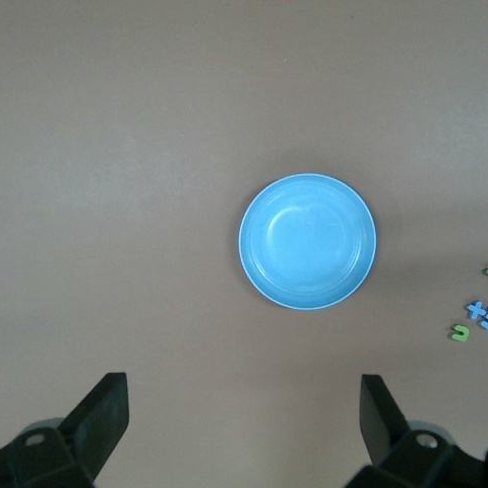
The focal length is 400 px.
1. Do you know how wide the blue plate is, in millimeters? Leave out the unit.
198
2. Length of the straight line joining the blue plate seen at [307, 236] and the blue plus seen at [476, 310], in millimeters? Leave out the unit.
288
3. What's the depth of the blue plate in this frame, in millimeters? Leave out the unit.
591
